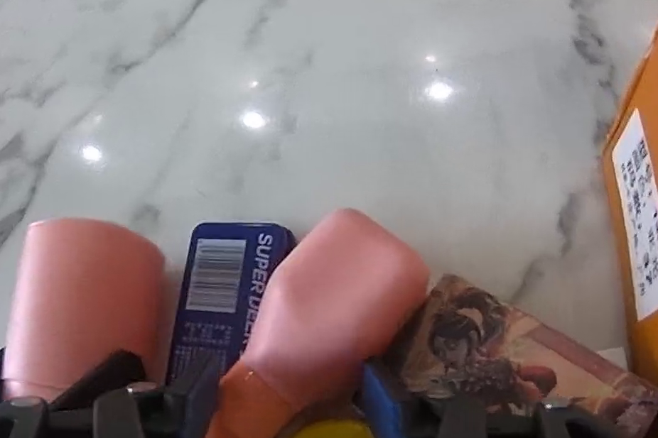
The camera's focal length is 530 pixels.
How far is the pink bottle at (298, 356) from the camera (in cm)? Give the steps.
Physical span ≈ 3.7 cm
Edge pixels: (256, 321), (344, 395)
Span in the image = √((344 - 256)² + (395 - 321)²) = 115 px
Distance from the camera = focal length · physical span / span in the image = 530 · 3.7 / 115 = 17.1 cm
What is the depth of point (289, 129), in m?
0.24
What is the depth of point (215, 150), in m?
0.24
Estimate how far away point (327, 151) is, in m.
0.23
